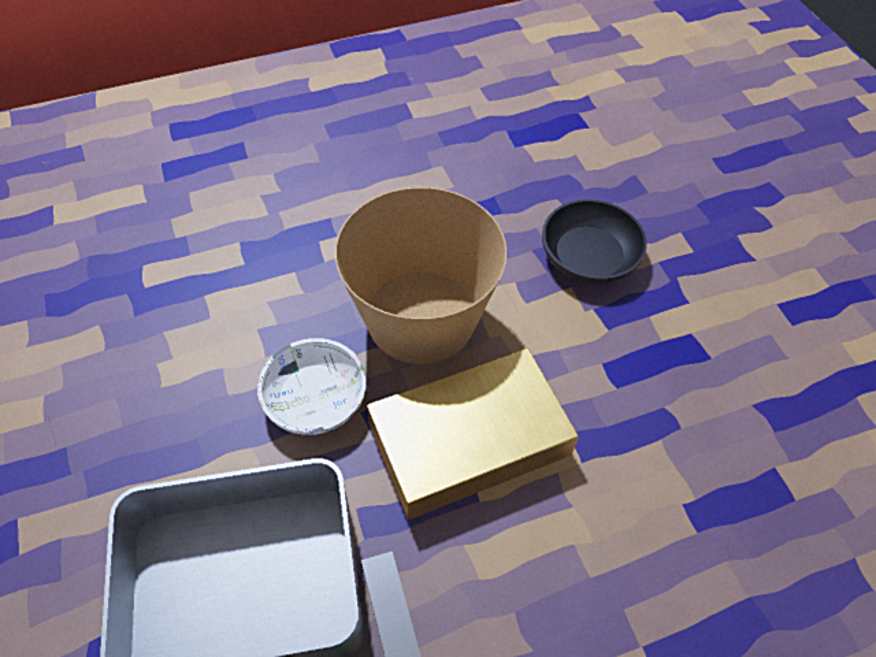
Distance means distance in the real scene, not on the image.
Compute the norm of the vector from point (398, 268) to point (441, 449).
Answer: Approximately 18.1 cm
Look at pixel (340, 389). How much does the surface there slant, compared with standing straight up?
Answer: Approximately 89°
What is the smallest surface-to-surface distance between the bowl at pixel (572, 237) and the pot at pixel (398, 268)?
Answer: Approximately 6.9 cm
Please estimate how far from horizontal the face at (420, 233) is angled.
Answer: Approximately 78°
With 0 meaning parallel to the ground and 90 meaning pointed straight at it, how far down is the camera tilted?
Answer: Approximately 56°
